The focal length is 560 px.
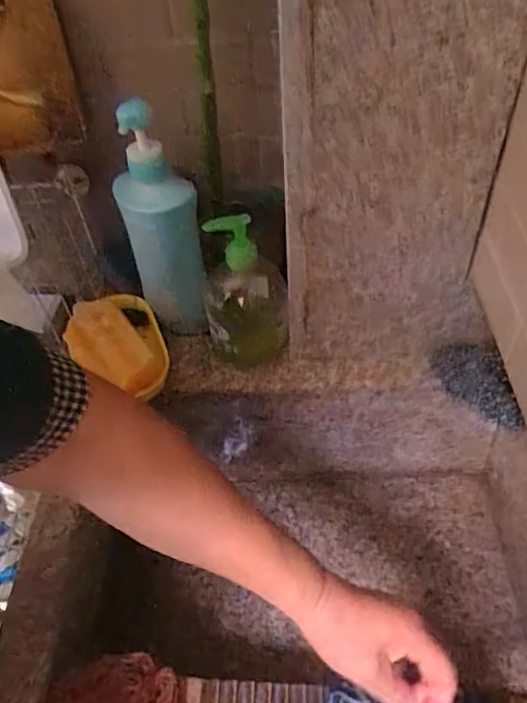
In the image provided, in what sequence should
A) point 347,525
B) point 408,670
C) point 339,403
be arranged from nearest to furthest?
point 408,670 < point 339,403 < point 347,525

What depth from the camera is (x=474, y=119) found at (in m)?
0.445

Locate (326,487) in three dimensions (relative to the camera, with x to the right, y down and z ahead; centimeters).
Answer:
(8.5, 18.3, 75.4)

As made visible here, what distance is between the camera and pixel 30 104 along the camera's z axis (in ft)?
1.833

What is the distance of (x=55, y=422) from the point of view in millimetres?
328

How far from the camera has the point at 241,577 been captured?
1.337ft

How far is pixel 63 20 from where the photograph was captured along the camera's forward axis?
521 mm

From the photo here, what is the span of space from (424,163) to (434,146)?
0.014 meters

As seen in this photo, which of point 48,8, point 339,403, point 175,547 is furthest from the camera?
point 339,403

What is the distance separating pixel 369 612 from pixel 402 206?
32.8 cm

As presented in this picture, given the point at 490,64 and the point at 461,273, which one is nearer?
the point at 490,64

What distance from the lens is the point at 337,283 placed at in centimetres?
53.5

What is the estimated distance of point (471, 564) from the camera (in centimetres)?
68.4

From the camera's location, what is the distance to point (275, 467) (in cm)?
75.6

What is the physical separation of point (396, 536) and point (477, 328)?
0.294 meters

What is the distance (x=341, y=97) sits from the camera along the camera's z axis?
408mm

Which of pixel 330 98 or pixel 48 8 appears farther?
pixel 48 8

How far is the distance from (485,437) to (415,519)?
0.143m

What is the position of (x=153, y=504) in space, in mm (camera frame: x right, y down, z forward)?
(-74, 103, 379)

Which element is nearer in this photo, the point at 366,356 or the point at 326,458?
the point at 366,356

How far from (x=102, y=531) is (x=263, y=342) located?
1.014 ft

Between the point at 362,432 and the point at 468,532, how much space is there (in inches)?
7.62

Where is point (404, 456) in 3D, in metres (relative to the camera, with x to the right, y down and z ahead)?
(0.183, 0.136, 0.726)
